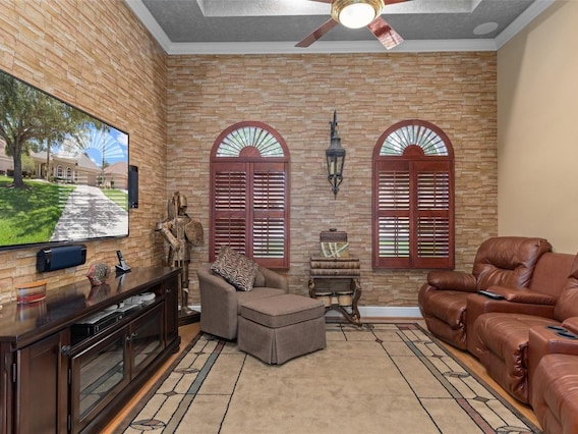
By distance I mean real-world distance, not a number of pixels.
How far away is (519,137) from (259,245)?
3.35 meters

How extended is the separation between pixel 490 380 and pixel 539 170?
2257 mm

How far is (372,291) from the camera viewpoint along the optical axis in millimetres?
4217

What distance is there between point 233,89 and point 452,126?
290 cm

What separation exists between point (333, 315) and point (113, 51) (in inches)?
147

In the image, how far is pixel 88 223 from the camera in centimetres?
252

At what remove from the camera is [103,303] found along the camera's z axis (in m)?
1.92

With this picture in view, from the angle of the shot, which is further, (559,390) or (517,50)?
(517,50)

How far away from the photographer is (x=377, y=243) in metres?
4.17

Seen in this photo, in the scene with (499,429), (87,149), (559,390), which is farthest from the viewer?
(87,149)

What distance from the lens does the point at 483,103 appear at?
4.19m

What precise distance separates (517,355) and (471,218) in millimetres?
2349

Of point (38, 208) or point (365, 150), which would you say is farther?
point (365, 150)

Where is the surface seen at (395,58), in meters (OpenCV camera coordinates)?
(1.39, -2.06, 4.22)

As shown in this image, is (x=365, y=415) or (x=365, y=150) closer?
(x=365, y=415)

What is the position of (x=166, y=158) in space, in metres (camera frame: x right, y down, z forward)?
(-1.62, -0.77, 4.33)

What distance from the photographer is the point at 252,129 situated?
4297 mm

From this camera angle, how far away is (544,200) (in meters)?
3.35

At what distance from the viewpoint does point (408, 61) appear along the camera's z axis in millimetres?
4206

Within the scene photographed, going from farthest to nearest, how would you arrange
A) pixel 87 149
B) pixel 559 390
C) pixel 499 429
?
pixel 87 149 > pixel 499 429 > pixel 559 390

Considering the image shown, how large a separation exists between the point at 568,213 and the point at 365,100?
8.28ft

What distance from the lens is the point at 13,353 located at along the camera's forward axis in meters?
1.34

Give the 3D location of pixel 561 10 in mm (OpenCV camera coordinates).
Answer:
(2639, -1997, 3111)
